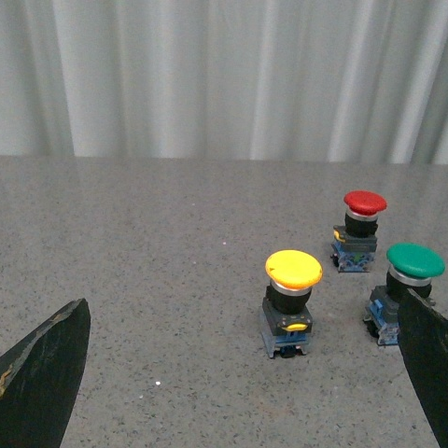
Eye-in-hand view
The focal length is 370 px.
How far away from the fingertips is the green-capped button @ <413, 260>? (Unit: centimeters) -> 21.7 centimeters
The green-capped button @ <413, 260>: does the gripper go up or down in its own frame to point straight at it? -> down
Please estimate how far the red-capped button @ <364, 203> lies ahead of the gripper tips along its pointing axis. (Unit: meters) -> 0.229 meters
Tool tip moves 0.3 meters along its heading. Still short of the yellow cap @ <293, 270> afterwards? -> no
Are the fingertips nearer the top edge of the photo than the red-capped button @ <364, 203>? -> no
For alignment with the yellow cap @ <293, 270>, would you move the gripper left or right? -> right
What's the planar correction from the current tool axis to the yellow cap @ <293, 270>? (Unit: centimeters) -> 5.3 centimeters right, 8.2 centimeters down
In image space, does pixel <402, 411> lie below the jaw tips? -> yes
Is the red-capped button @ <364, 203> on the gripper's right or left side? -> right
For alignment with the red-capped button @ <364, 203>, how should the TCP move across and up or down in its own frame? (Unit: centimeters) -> 13.9 centimeters right, 7.9 centimeters down
